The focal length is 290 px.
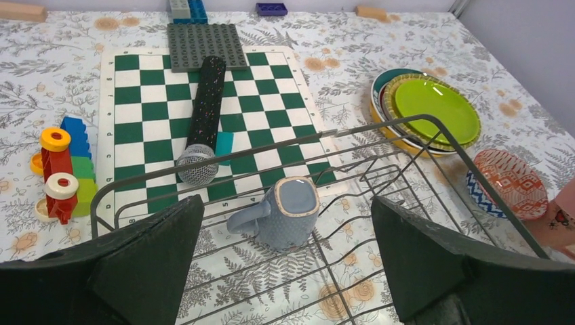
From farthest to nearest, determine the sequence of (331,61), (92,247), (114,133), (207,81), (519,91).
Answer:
(519,91)
(331,61)
(207,81)
(114,133)
(92,247)

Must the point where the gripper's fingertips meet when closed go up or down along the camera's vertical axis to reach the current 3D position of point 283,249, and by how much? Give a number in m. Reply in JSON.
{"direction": "down", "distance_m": 0.074}

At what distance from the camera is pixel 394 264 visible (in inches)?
4.56

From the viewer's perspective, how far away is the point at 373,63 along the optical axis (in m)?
0.61

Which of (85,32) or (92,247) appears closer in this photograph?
(92,247)

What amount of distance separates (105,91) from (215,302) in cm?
35.1

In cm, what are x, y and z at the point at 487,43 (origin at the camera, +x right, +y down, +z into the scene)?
(52.8, -32.6, 76.8)

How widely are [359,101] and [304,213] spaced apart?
1.098ft

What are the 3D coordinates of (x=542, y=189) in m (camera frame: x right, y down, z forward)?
(0.380, 0.036, 0.432)

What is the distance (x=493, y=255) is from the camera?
72 millimetres

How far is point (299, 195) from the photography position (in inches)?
11.04

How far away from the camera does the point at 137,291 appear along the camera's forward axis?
0.284 ft

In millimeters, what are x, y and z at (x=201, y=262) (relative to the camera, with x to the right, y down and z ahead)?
(-102, 112, 337)

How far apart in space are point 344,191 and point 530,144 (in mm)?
429

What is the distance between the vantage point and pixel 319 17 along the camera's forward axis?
2.187 ft

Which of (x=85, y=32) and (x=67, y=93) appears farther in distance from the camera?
(x=85, y=32)

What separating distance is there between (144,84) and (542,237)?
0.65 meters

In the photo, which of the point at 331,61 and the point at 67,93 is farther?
the point at 331,61

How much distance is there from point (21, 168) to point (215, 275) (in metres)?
0.28

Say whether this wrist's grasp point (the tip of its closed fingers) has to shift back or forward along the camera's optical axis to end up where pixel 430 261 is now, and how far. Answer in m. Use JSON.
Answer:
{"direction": "back", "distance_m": 0.063}

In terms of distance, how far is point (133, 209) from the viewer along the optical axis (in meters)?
0.35

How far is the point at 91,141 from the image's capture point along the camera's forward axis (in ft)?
1.28

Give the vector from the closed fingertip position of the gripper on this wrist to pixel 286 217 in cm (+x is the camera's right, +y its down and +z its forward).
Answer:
(0.0, 2.9, 12.0)

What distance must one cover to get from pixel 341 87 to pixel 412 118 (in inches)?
8.07

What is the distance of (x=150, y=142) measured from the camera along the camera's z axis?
0.41 metres

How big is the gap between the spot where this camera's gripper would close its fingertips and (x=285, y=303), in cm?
22.9

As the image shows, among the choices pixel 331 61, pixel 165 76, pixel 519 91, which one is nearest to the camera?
pixel 165 76
